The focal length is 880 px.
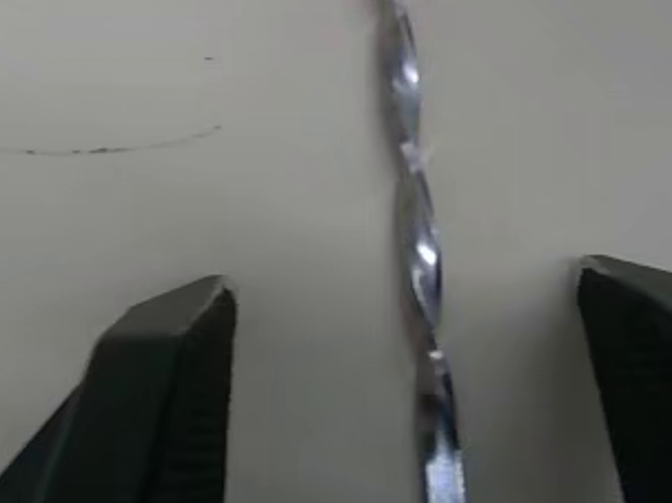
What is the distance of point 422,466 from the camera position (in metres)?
0.100

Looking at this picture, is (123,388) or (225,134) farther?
(225,134)

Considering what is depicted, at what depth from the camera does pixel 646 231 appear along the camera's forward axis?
4.02 inches

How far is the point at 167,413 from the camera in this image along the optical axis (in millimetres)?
67

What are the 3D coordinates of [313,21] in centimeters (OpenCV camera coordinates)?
(-0.3, -2.9, 11.0)

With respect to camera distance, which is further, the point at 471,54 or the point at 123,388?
the point at 471,54

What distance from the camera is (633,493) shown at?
8.2 cm

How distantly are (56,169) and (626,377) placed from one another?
0.233ft

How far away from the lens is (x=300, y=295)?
4.12 inches

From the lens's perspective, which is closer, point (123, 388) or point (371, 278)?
point (123, 388)

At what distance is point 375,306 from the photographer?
0.341 feet

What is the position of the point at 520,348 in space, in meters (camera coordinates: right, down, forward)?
(0.021, 0.011, 0.102)

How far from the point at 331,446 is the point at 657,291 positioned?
4.0 centimetres

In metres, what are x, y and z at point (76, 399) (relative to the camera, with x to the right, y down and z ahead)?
(-0.021, 0.012, 0.070)

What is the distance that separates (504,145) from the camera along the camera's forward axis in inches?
4.14

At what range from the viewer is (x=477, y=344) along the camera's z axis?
10.2cm

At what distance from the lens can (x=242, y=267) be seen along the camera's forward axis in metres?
0.105

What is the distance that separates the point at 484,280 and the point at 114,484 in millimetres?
54

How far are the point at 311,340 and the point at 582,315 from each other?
1.23 inches

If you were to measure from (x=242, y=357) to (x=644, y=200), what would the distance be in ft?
0.165

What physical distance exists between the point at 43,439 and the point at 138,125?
5.1 cm
